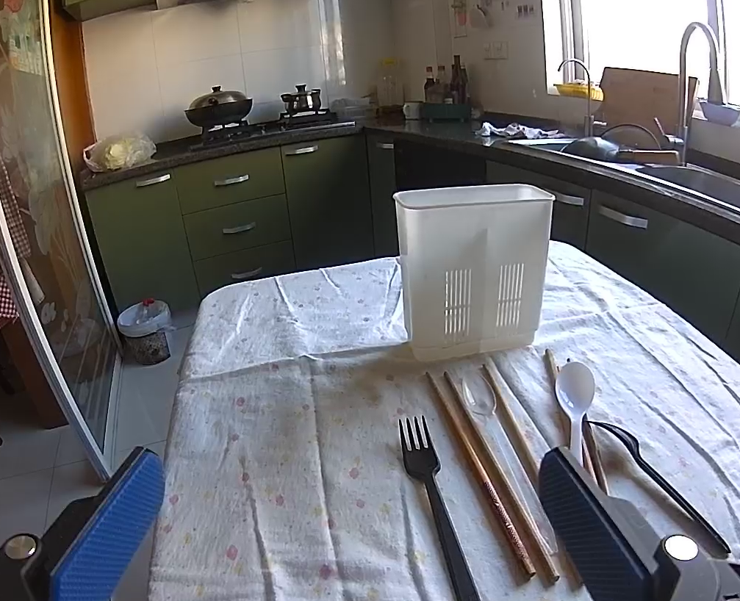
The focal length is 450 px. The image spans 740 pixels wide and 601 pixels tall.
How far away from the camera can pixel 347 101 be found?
2.379m

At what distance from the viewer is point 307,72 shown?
228.3 cm

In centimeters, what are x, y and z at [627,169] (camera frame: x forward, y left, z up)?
(91.9, -61.0, 31.7)

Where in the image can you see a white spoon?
(572, 394)

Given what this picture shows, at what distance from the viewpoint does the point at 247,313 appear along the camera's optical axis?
56.6cm

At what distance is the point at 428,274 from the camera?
1.315ft

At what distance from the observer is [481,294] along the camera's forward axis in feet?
1.368

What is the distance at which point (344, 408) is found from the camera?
1.281 ft

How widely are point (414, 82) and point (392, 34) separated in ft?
1.295

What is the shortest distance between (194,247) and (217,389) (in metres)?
1.623

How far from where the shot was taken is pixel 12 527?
3.094ft

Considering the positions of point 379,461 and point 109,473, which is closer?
point 379,461

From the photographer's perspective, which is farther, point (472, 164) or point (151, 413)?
point (151, 413)

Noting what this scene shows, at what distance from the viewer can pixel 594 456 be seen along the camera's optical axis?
0.306 m

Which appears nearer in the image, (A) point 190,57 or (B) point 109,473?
(B) point 109,473

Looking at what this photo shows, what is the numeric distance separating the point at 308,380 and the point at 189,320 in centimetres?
175.9

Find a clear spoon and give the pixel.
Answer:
(477, 395)

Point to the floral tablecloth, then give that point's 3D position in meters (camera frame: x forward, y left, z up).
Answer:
(280, 507), at (0.294, 0.063, -0.147)

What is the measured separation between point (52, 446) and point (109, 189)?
1.052 m

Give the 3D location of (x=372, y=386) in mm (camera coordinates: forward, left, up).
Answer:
(417, -2, -79)
